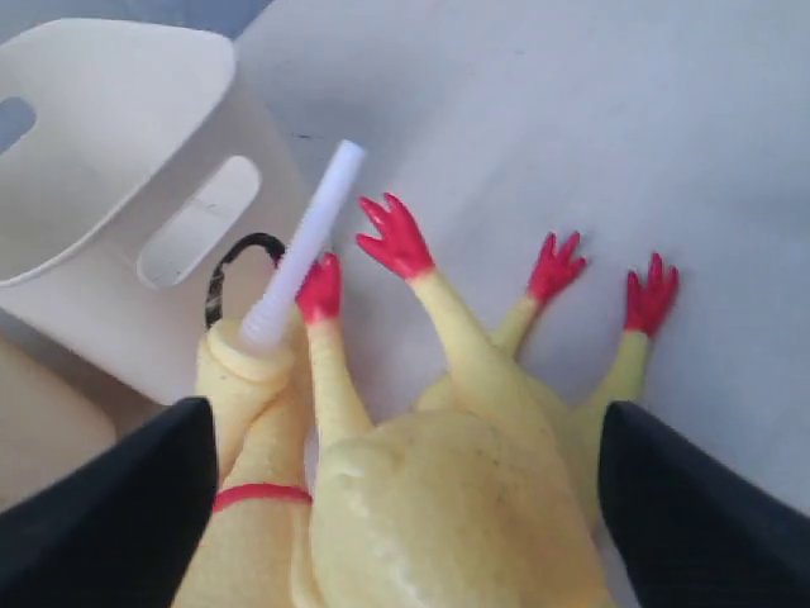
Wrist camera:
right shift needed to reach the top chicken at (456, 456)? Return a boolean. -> true
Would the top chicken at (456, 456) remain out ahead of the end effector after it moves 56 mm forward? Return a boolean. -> false
